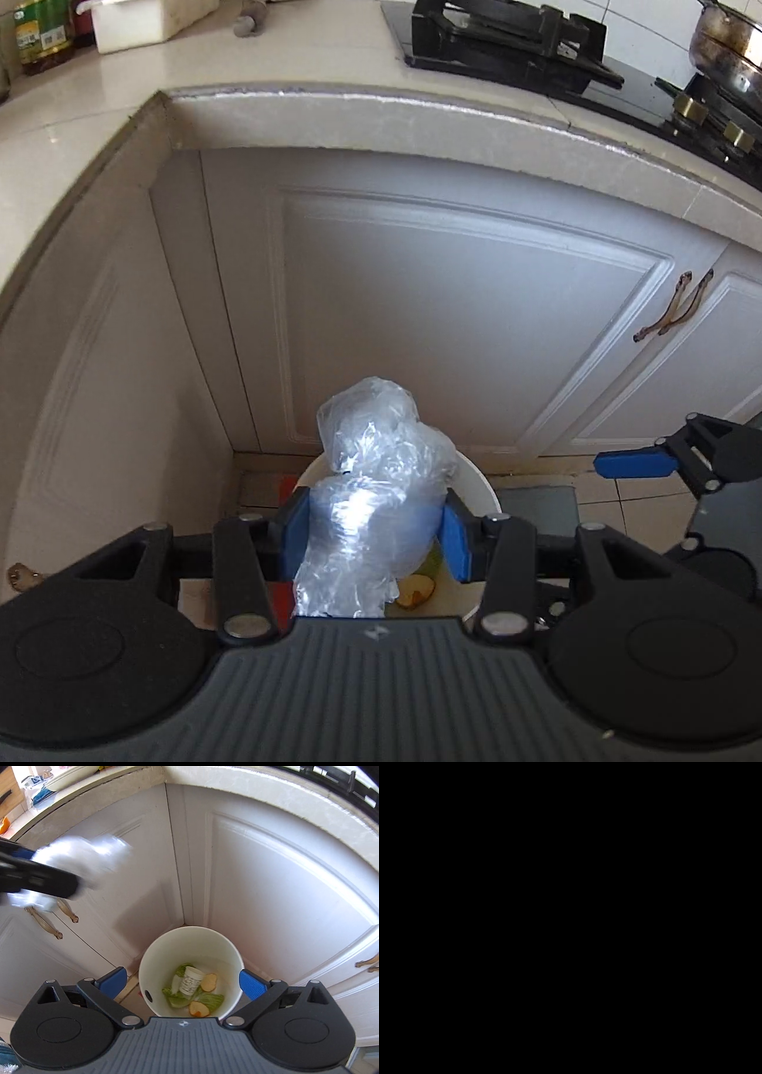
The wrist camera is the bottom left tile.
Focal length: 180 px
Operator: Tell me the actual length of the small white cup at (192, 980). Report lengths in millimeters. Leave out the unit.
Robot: 95
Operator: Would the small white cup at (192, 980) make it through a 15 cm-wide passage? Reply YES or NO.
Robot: YES
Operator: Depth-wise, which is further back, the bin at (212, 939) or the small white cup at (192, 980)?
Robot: small white cup
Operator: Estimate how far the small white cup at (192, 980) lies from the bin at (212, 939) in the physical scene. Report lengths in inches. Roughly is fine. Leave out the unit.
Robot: 7
